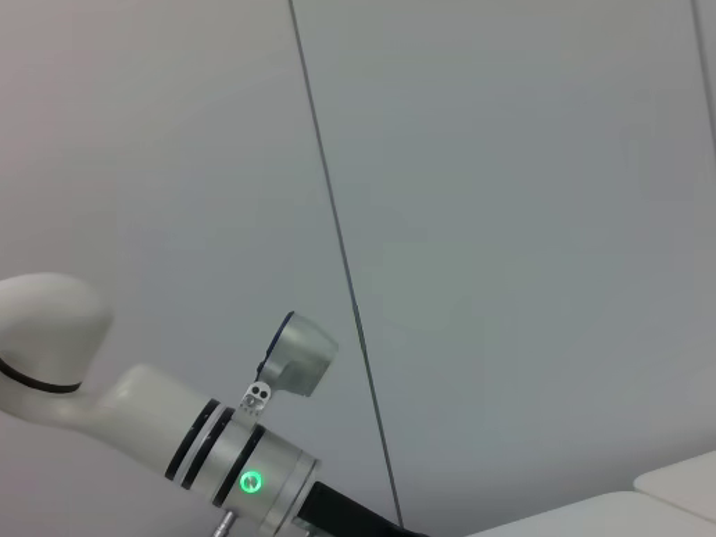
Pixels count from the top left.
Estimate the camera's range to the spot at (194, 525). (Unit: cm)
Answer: 80.3
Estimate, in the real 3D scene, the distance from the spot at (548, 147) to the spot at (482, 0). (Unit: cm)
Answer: 15.5
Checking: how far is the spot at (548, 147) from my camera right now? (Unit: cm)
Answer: 83.8
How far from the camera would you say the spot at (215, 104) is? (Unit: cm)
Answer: 77.8
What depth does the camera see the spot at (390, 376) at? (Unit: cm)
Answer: 82.4
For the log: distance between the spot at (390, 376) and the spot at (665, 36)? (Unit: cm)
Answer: 44.1
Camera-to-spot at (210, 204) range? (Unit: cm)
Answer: 78.3
